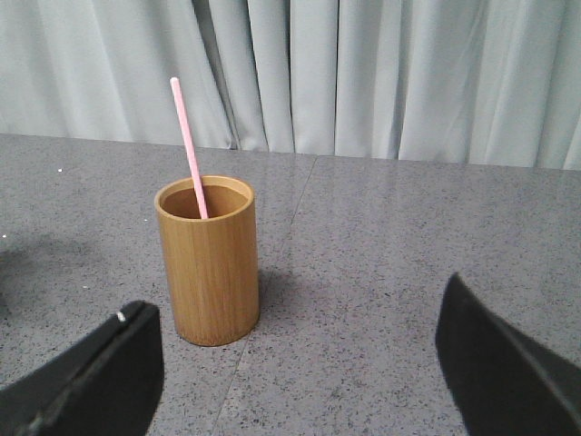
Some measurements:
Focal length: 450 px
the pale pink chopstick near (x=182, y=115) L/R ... left
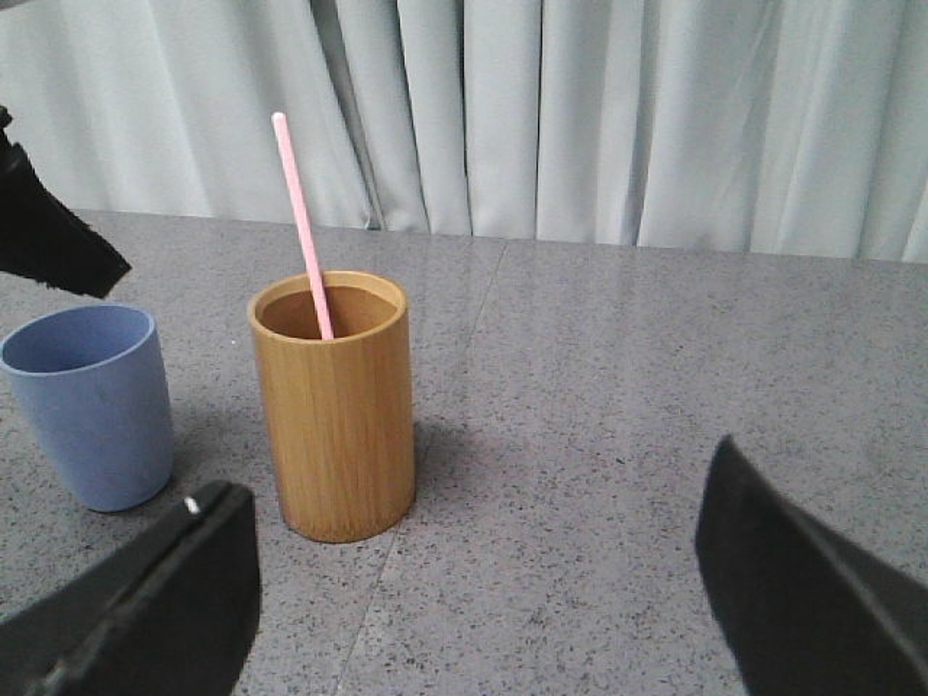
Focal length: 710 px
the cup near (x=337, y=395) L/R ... left
